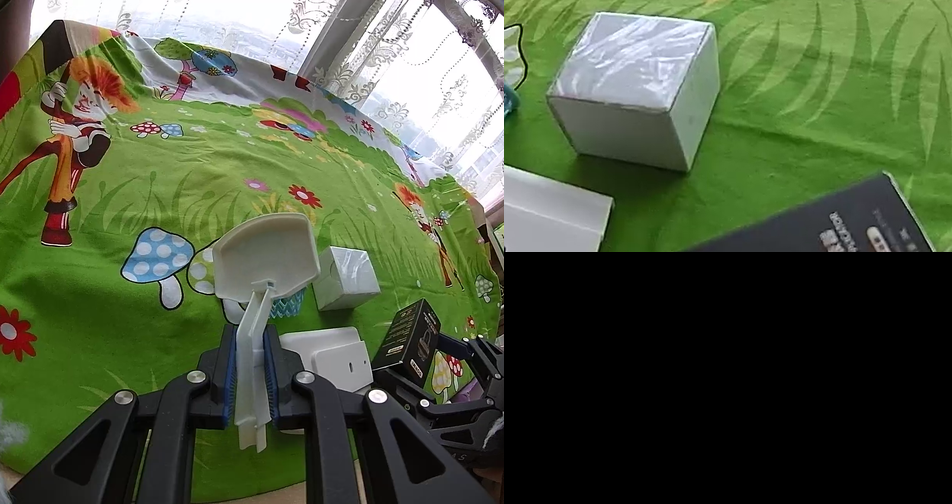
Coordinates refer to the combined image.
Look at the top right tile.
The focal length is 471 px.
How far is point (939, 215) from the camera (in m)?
0.15
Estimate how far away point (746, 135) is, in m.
0.16
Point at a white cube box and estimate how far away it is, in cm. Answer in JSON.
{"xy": [640, 88], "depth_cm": 13.1}
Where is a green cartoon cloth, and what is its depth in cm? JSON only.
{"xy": [911, 58], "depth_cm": 18.5}
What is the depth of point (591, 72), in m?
0.14
